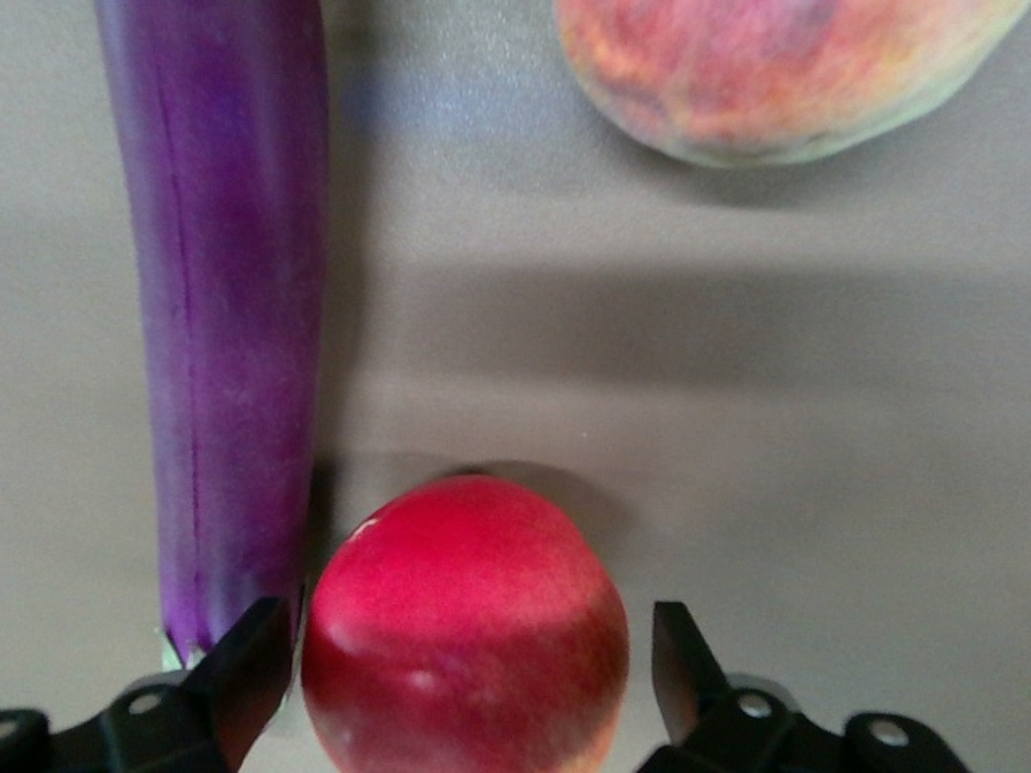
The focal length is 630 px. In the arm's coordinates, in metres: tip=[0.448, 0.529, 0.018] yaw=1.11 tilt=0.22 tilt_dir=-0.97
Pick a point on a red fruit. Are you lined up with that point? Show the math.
Red fruit: at (467, 644)
Where the gripper would land: (490, 565)
Offset right in the picture ≈ 0.005 m (as if seen from straight overhead; perspective puts the point's pixel left of the landing spot)
Offset up in the picture ≈ 0.022 m (as if seen from straight overhead; perspective puts the point's pixel below the landing spot)
Picture right, in the arm's axes = (cos(yaw), sin(yaw)) = (cos(1.11), sin(1.11)) = (0.445, 0.896)
Picture up, in the arm's axes = (-sin(yaw), cos(yaw)) = (-0.896, 0.445)
Move = offset right × picture right + offset up × picture up = 0.005 × (0.445, 0.896) + 0.022 × (-0.896, 0.445) = (-0.017, 0.014) m
Goal = tip + move = (0.448, 0.529) + (-0.017, 0.014) = (0.431, 0.543) m
Distance to move = √((-0.017)² + 0.014²) = 0.022 m
Lined up (within 0.02 m)? 0.022 ≥ 0.02, so no
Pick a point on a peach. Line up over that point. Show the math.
Peach: at (714, 81)
Where the gripper would land: (490, 565)
Offset right in the picture ≈ 0.043 m
Offset up in the picture ≈ 0.122 m
Picture right, in the arm's axes = (cos(yaw), sin(yaw)) = (cos(1.11), sin(1.11)) = (0.445, 0.896)
Picture up, in the arm's axes = (-sin(yaw), cos(yaw)) = (-0.896, 0.445)
Move = offset right × picture right + offset up × picture up = 0.043 × (0.445, 0.896) + 0.122 × (-0.896, 0.445) = (-0.090, 0.093) m
Goal = tip + move = (0.448, 0.529) + (-0.090, 0.093) = (0.358, 0.622) m
Distance to move = √((-0.090)² + 0.093²) = 0.129 m
Lined up before the move (within 0.02 m)? 0.129 ≥ 0.02, so no
